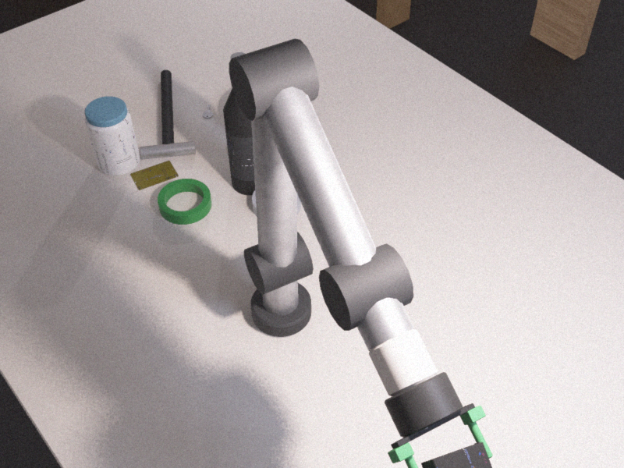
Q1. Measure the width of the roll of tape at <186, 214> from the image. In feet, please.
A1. ~0.3 feet

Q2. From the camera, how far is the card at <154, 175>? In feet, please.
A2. ~5.3 feet

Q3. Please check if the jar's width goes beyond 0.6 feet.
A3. No

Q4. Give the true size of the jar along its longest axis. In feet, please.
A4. ~0.5 feet

